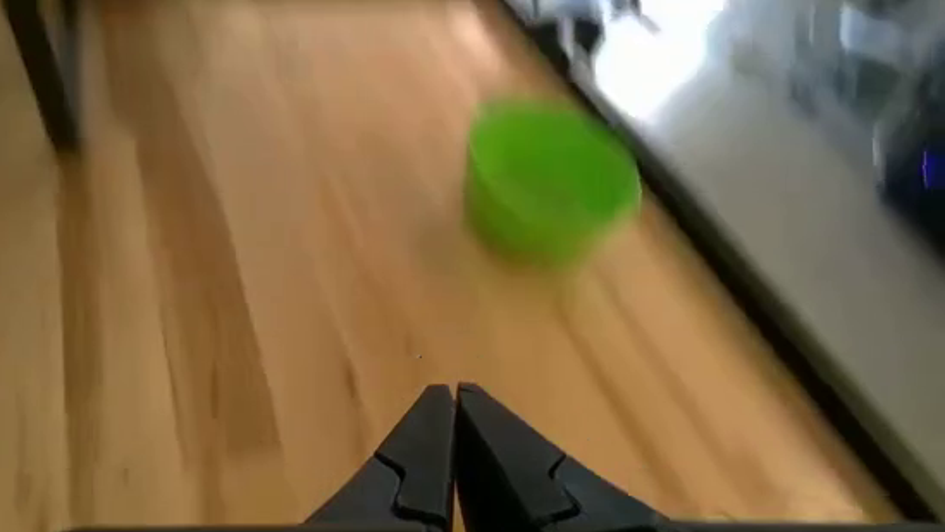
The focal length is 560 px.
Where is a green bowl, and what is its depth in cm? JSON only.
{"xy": [549, 176], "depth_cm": 41.4}
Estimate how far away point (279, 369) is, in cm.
27.9
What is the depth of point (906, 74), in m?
2.993
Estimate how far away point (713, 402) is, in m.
0.332
